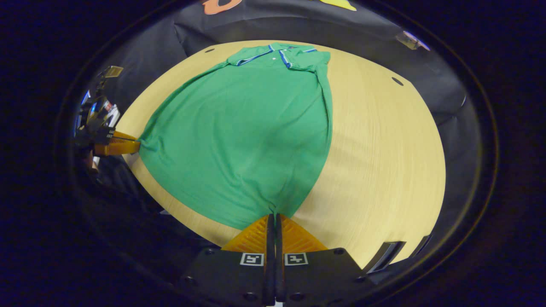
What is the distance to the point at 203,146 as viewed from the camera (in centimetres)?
18.2

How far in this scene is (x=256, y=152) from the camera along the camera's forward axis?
0.172 m

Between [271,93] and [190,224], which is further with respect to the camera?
[271,93]

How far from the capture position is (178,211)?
0.148 meters

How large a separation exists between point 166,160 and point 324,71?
384mm

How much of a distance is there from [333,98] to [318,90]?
3.3 centimetres

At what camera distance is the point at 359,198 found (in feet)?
0.447

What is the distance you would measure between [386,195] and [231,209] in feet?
0.671

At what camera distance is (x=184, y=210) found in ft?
0.486

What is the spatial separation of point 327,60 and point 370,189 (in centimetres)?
40.6

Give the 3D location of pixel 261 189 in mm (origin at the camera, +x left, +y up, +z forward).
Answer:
(14, -42, 152)

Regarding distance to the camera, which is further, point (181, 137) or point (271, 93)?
point (271, 93)

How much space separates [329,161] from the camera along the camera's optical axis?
0.525 feet

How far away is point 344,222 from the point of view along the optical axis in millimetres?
127

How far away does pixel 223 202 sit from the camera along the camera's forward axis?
5.96 inches

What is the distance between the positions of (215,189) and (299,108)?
180 millimetres

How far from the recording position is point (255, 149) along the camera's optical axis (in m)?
0.173

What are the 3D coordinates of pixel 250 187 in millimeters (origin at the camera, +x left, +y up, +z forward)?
(27, -40, 154)

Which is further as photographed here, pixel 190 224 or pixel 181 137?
pixel 181 137

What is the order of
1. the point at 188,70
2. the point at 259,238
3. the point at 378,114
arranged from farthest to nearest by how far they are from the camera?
the point at 188,70 > the point at 378,114 > the point at 259,238

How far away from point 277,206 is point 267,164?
0.056 metres

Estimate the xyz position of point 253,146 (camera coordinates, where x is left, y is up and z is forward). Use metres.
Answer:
(0.026, 0.015, 0.176)

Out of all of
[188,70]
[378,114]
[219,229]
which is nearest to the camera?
[219,229]
